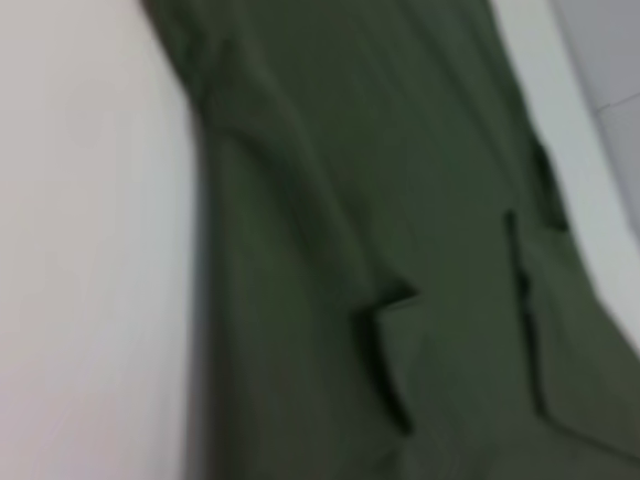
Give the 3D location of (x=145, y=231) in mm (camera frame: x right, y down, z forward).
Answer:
(-62, -3, 240)

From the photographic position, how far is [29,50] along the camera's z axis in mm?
231

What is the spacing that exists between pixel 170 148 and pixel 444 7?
17.70 inches

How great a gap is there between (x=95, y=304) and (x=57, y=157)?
0.05 metres

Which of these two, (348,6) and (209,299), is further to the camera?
(348,6)

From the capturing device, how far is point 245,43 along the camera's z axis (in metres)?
0.34

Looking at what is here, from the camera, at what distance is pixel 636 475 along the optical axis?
52.0cm

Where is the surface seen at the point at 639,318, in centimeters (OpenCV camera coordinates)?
(36.0, 8.9, 76.6)

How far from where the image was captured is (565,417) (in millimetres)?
470

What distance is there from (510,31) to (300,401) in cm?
68.5

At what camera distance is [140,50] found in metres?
0.28

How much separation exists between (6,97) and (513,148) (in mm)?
510

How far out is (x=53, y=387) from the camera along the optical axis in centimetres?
19.2

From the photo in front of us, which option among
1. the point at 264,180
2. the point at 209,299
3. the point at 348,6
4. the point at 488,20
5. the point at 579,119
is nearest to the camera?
the point at 209,299

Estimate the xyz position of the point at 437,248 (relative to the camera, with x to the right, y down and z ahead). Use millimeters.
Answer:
(74, 6, 422)

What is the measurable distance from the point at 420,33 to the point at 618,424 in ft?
1.14

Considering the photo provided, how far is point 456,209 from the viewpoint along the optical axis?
47.1 centimetres

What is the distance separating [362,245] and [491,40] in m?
0.47

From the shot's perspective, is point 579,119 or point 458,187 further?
point 579,119

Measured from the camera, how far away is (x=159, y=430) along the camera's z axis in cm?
21.4

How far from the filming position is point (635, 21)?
40.12 inches

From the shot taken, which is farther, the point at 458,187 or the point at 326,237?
the point at 458,187

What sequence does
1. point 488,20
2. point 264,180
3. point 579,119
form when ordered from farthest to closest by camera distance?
point 579,119, point 488,20, point 264,180
